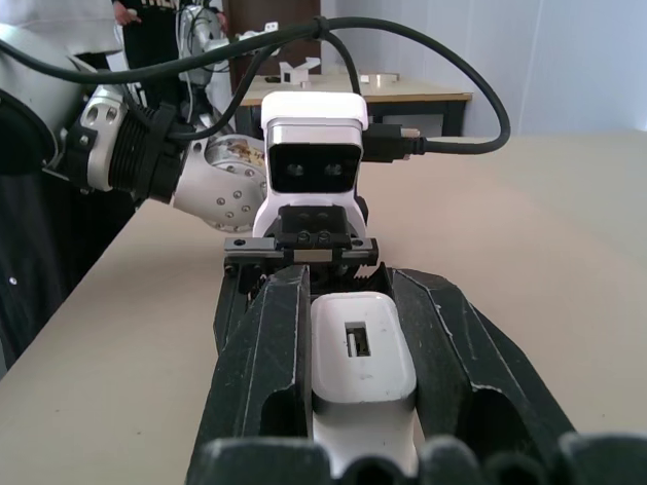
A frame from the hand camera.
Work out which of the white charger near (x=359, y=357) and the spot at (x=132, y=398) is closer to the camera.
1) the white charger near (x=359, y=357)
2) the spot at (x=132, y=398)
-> 1
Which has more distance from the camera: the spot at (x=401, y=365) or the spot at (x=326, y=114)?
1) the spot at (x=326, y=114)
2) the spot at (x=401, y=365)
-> 1
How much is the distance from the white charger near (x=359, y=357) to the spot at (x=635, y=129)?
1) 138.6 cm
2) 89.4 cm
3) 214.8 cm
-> 2
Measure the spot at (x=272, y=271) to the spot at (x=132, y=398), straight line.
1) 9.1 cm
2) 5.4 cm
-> 1
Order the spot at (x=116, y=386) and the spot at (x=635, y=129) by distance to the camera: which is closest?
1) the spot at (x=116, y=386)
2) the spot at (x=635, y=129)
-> 1
